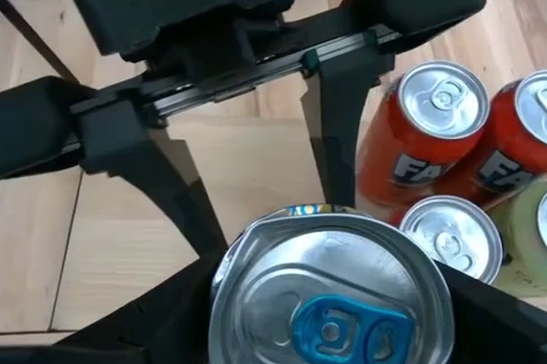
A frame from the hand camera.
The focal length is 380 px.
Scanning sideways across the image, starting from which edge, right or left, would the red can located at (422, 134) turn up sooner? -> right
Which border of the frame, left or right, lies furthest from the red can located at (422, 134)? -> left
